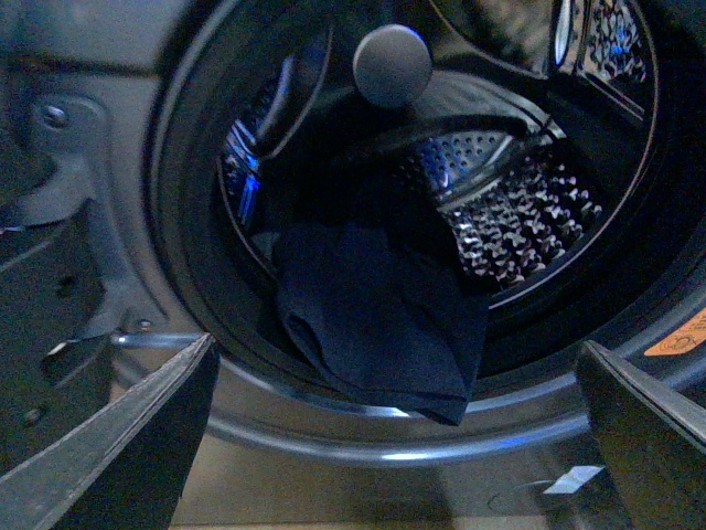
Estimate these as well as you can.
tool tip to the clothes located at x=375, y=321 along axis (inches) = 9.7
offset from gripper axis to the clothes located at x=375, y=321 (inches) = 0.4 to the right, 6.8 down
